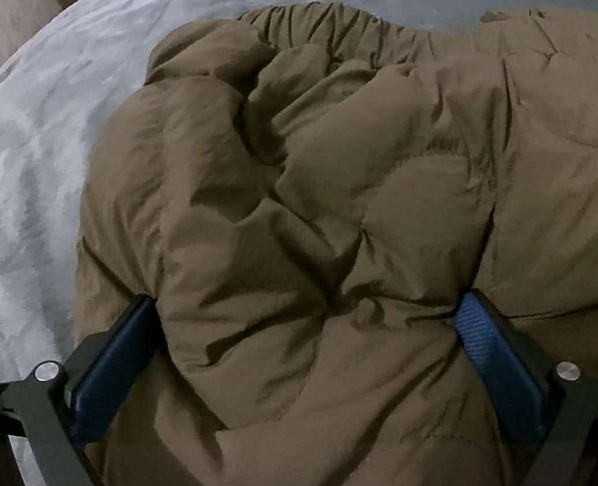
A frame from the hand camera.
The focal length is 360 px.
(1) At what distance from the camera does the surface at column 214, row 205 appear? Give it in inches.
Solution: about 4.0 in
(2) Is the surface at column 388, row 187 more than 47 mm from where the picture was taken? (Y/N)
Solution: Y
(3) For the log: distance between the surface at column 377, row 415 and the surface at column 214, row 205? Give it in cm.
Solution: about 7.3 cm
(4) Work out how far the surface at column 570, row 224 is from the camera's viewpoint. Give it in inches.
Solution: about 3.6 in
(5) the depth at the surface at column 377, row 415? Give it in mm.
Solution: about 81 mm
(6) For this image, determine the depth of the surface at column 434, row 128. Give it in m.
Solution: about 0.115 m
